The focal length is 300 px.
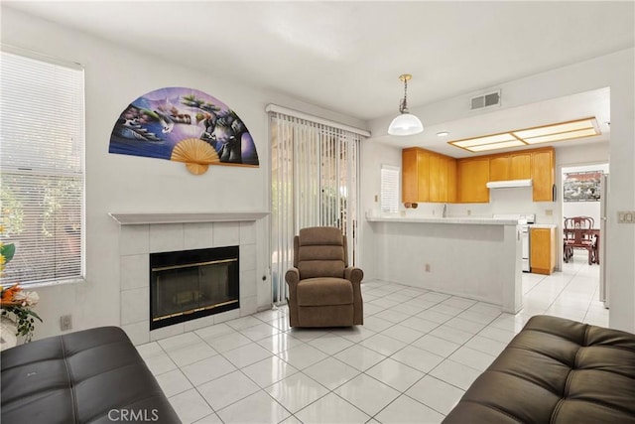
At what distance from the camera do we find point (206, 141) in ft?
10.7

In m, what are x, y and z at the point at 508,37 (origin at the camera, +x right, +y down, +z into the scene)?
(1.70, -1.55, 2.62)

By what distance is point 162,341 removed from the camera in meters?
2.86

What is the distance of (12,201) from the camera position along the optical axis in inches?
88.9

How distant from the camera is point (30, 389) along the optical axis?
1128 mm

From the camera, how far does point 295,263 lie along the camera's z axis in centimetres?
348

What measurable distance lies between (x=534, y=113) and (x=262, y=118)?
3.42 m

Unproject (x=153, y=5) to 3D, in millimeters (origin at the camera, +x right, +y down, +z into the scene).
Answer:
(-1233, -1549, 2219)

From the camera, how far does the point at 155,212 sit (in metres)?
2.83

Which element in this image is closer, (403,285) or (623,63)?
(623,63)

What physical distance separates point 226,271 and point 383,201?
3219 millimetres

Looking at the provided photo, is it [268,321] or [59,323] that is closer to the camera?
[59,323]

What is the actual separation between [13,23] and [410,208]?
583 cm

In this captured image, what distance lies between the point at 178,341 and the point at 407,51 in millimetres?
3562

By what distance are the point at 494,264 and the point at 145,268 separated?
4.10 metres

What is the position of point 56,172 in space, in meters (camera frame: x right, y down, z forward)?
(-2.16, -0.33, 2.44)

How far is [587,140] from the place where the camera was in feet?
17.2

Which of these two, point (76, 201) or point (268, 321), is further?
point (268, 321)

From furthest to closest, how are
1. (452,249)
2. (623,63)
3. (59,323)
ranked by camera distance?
(452,249) → (623,63) → (59,323)

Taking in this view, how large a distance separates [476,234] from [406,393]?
8.96 feet

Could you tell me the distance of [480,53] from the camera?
9.46 feet

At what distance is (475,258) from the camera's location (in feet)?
13.2

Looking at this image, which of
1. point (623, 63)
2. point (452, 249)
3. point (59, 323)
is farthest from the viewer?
point (452, 249)
